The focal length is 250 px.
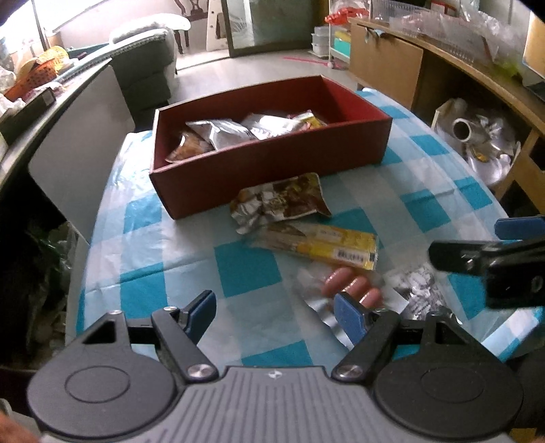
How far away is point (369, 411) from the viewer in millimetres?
43

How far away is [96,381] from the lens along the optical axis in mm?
45

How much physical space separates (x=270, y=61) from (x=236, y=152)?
1.594 metres

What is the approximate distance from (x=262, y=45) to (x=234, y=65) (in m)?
0.368

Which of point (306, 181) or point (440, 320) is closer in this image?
point (440, 320)

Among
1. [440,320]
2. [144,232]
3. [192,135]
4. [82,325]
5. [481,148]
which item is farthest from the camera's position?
[481,148]

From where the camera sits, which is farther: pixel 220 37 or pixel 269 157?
pixel 220 37

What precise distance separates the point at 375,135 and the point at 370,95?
0.270 m

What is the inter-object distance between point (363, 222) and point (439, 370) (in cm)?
22.2

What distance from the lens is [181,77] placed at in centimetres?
139.1

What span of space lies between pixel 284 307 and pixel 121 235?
0.690 ft

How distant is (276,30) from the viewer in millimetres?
1462

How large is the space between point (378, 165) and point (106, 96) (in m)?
0.733

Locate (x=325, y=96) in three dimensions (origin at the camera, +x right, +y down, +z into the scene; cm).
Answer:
(8.7, -23.8, 37.6)

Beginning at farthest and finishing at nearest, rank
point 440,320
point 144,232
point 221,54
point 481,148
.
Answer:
point 221,54 → point 481,148 → point 144,232 → point 440,320

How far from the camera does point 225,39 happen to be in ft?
5.589

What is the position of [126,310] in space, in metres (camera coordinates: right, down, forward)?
(-0.146, 0.073, 0.212)

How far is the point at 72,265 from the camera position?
0.309m

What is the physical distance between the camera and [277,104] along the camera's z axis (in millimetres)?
378

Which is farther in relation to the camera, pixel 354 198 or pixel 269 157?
pixel 354 198

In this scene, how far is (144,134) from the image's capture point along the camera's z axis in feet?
1.408

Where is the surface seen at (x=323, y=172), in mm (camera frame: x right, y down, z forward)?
(59, -77, 294)

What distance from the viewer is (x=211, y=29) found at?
1621 millimetres
